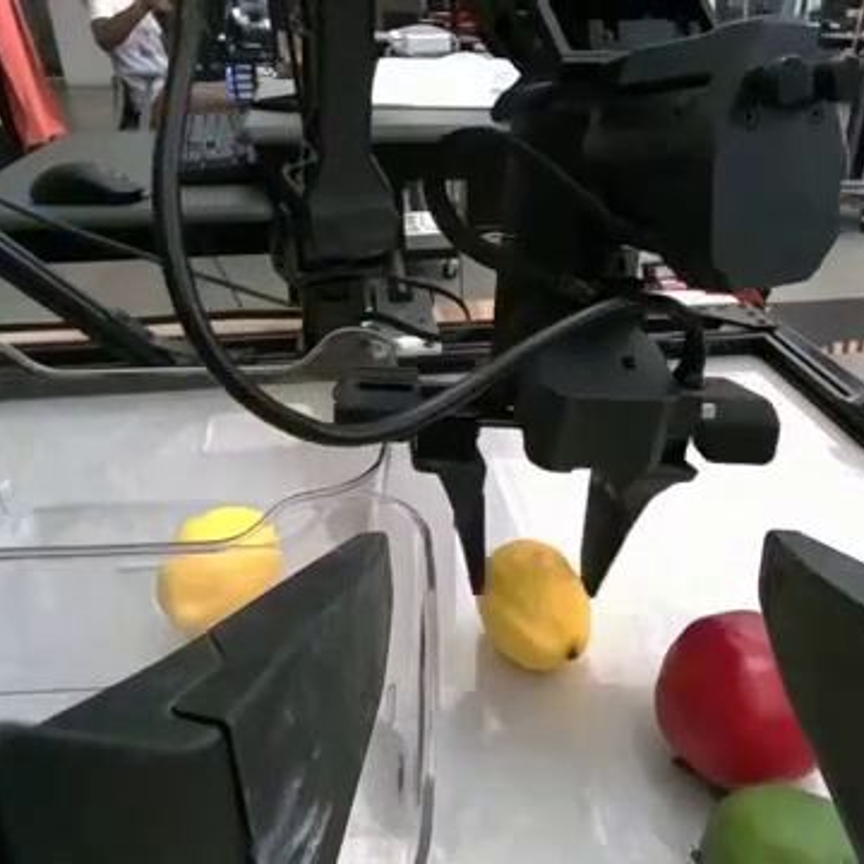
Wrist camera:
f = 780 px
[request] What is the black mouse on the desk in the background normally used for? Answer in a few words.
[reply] Controlling a computer's cursor
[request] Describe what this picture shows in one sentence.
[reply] A black robotic gripper holds a yellow fruit over a white surface, with another yellow fruit in a clear container on the left, a red fruit and a green one at the lower right, and a desk in the background.
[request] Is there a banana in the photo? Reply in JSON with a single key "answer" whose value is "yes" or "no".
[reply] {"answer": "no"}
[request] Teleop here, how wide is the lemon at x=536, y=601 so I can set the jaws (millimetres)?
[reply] 51 millimeters
